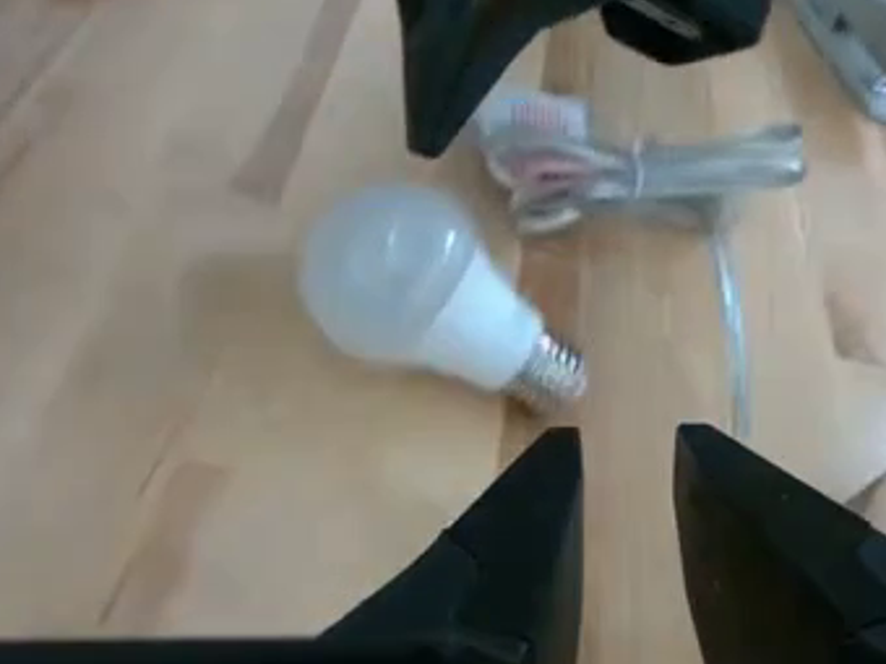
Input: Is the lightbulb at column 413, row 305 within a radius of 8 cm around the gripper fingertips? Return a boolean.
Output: False
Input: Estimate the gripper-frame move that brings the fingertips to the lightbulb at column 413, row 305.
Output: Left: 5.7 cm, then down: 3.1 cm, then forward: 14.4 cm
